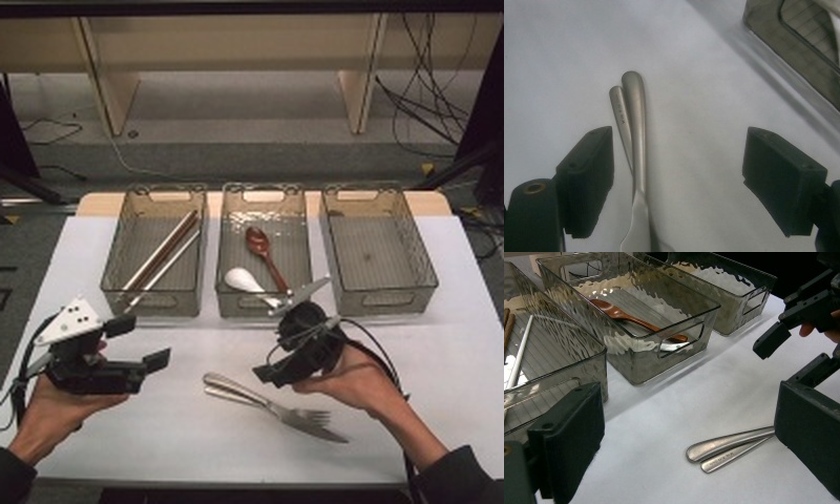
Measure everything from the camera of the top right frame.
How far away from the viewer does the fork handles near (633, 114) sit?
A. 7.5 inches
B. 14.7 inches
A.
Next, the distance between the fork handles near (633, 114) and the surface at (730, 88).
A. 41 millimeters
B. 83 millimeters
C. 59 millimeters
B.
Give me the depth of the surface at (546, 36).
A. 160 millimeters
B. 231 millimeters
B.
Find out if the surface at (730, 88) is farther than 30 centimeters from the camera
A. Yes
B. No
B.
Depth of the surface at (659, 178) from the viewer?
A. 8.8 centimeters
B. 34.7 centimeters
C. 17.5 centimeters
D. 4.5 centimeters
C.
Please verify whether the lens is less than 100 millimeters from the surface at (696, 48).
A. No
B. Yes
A.
